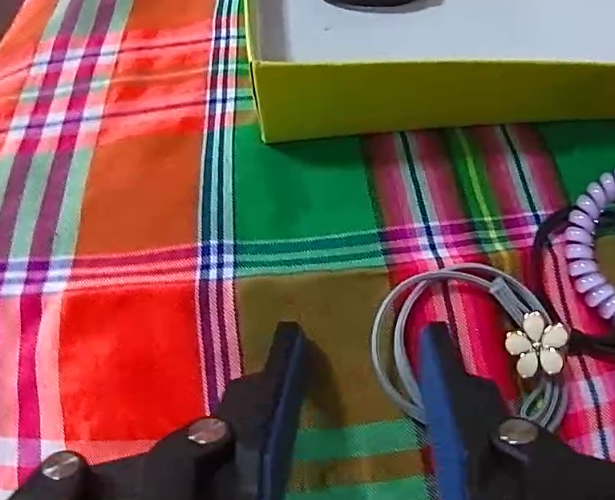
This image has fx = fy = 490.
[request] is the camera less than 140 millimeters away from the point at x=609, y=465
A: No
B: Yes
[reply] B
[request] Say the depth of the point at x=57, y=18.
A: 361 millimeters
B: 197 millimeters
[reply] B
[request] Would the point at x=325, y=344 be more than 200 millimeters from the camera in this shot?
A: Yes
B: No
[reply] B
